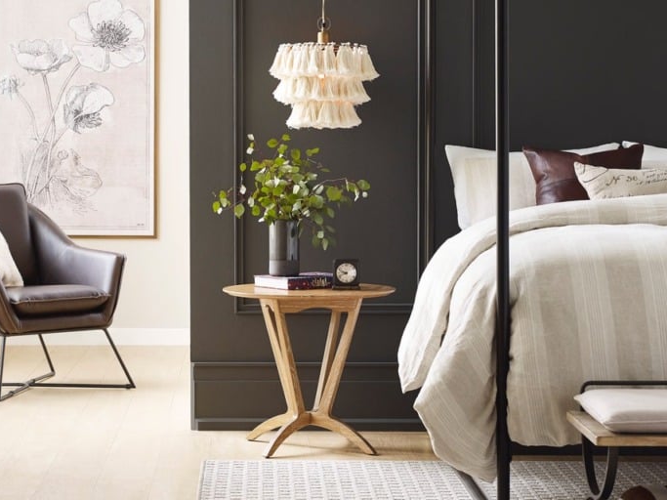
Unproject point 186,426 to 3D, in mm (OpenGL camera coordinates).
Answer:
(-571, -683, -4060)

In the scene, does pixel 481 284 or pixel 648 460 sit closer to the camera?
pixel 481 284

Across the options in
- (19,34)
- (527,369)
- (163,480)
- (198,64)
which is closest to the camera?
(527,369)

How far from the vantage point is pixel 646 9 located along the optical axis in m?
4.26

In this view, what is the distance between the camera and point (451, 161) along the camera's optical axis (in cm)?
404

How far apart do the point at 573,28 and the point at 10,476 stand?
2.73 metres

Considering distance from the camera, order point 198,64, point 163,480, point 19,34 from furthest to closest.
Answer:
point 19,34
point 198,64
point 163,480

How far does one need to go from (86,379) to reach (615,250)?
123 inches

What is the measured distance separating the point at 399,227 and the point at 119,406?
1.42 meters

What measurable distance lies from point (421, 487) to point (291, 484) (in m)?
0.40

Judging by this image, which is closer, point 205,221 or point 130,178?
point 205,221

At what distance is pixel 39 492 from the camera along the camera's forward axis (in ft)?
10.2

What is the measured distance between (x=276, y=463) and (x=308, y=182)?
3.64 ft

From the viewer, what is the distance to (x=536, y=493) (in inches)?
123

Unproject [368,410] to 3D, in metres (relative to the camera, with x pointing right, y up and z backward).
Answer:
(0.14, -0.62, -4.06)

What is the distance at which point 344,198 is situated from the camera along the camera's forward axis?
12.7 ft

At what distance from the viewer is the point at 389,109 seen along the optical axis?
13.5 ft

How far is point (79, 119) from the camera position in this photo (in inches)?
237

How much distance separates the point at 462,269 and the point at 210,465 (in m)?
1.13

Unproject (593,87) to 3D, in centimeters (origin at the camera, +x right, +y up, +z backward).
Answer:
(106, 66, -425)

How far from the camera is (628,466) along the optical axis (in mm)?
3396

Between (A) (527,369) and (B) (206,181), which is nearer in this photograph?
(A) (527,369)

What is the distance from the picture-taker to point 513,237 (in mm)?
2945
